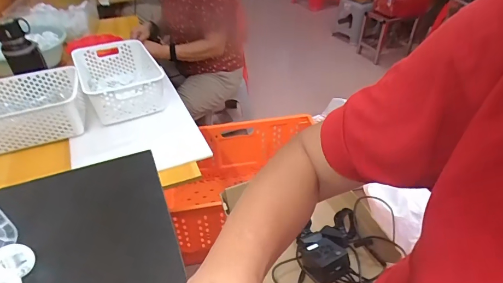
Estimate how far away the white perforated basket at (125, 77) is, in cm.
100.3
